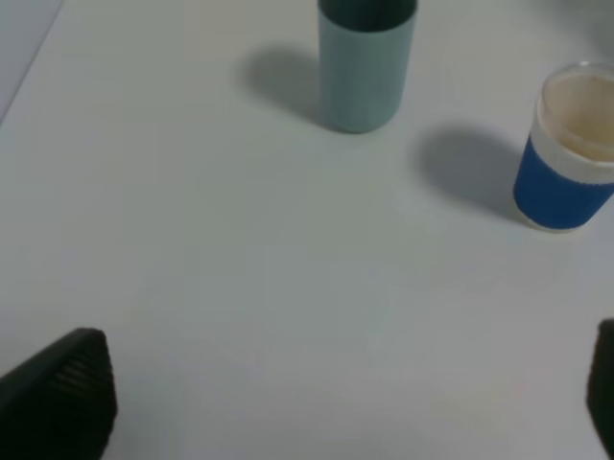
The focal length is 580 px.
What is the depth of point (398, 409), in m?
0.330
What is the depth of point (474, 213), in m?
0.402
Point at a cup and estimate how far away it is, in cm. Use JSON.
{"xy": [366, 34], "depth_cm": 35.8}
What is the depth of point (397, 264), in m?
0.382
